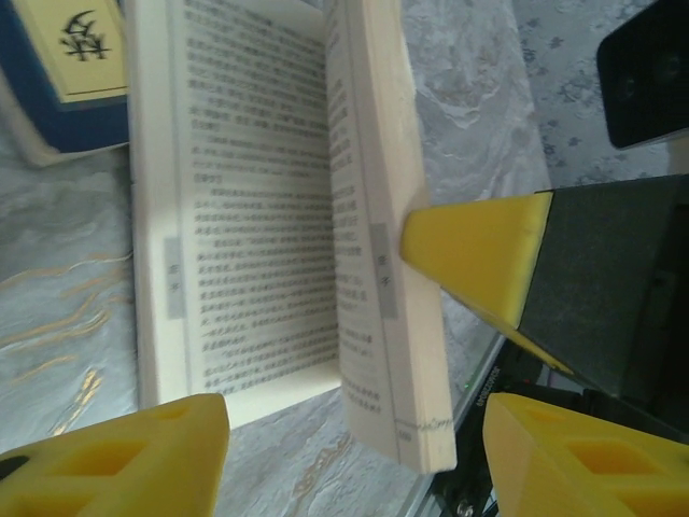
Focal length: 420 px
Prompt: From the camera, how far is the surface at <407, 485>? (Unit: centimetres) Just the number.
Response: 27.8

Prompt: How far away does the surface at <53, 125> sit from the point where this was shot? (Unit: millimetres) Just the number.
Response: 123

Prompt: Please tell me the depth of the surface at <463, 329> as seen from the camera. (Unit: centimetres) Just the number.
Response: 33.3

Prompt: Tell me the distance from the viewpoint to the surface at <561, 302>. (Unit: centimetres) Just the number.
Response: 10.4

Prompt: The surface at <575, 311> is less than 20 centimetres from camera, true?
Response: yes

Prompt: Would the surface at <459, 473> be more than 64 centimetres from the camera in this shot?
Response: no

